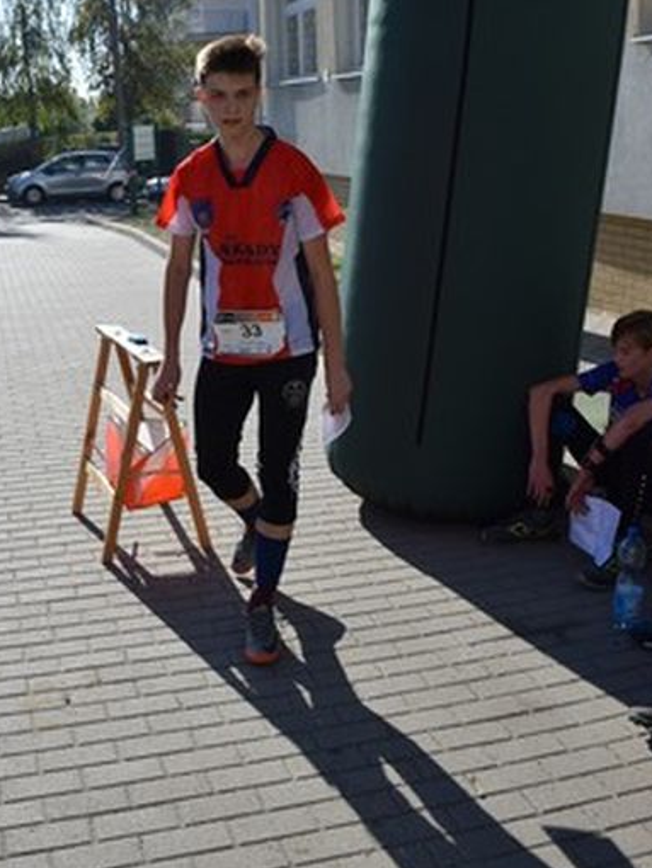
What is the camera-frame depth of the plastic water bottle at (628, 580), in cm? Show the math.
Edges: (634, 527), (625, 632)
True size across the line of sight ≈ 36.8 cm
Size in the image = √((634 - 625)² + (632 - 527)²) = 105 px
Focal length ≈ 1120 px
Distance from the camera = focal length · true size / size in the image = 1120 · 36.8 / 105 = 392.5 cm
